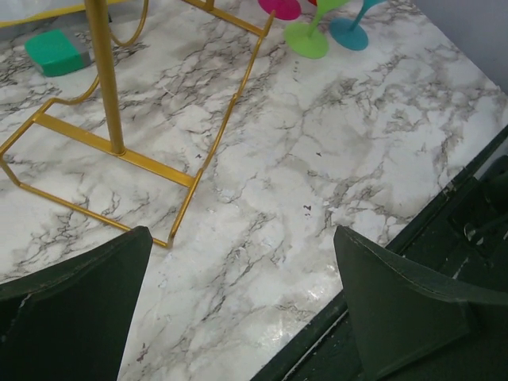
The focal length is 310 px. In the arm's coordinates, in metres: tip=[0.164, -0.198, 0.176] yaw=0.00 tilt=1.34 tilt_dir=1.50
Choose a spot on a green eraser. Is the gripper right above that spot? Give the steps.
Green eraser: at (57, 53)
Going straight down, the gripper lands at: (199, 290)
Error right in the picture ≈ -0.173 m
Error up in the picture ≈ 0.232 m
Picture right, in the arm's axes = (cos(yaw), sin(yaw)) = (cos(0.00), sin(0.00)) = (1.000, 0.000)
Picture up, in the arm's axes = (-sin(yaw), cos(yaw)) = (0.000, 1.000)
Move = error right * picture right + error up * picture up = -0.173 * (1.000, 0.000) + 0.232 * (0.000, 1.000) = (-0.173, 0.232) m
New position = tip + move = (0.164, -0.198) + (-0.173, 0.232) = (-0.009, 0.034) m
Distance to move = sqrt((-0.173)^2 + 0.232^2) = 0.289 m
Lined up (within 0.02 m)? 0.289 >= 0.02, so no
